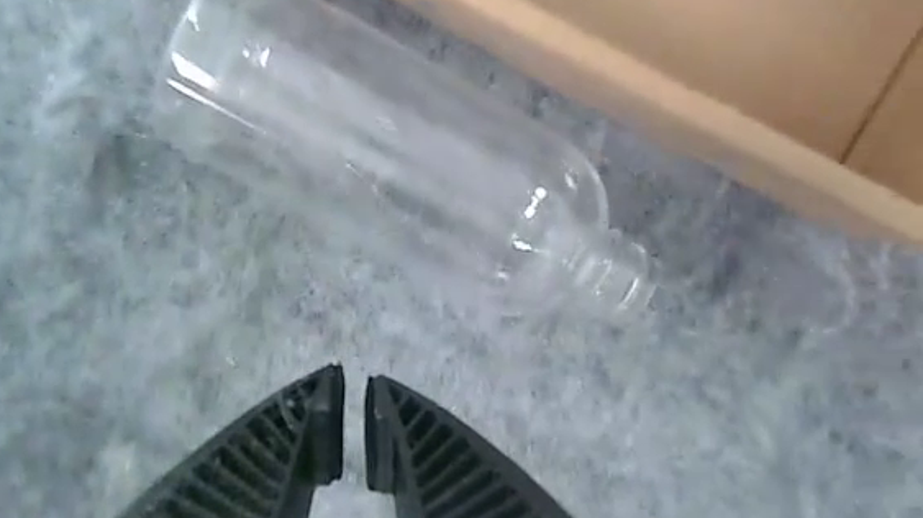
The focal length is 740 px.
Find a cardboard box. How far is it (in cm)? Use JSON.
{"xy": [746, 31], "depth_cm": 18.1}
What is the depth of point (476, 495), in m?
0.102
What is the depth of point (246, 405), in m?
0.197
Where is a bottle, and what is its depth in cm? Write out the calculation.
Pixel: (284, 92)
Opposite edges: (177, 31), (645, 302)
Size in the image = √((645 - 177)² + (302 - 31)²) = 541 px
Actual size ≈ 13.6 cm
Depth = focal length · actual size / size in the image = 740 · 13.6 / 541 = 18.6 cm
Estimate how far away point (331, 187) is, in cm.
18.7
